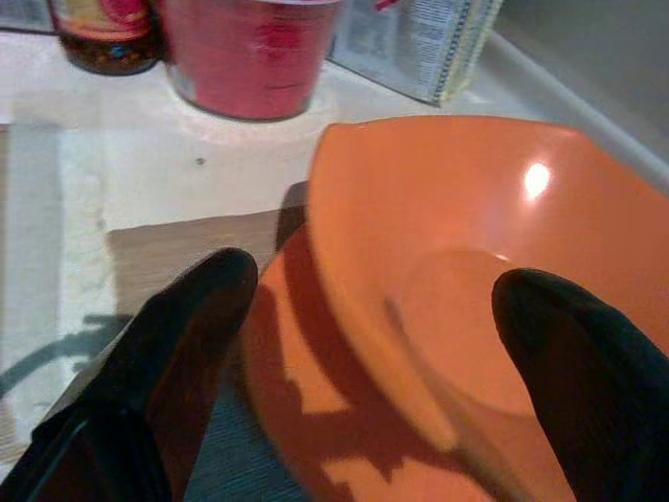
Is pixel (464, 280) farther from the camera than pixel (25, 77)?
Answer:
no
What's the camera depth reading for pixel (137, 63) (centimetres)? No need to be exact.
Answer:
29 cm
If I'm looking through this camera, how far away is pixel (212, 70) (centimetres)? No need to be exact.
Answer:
25 cm
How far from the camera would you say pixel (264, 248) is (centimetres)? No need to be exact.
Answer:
21 cm
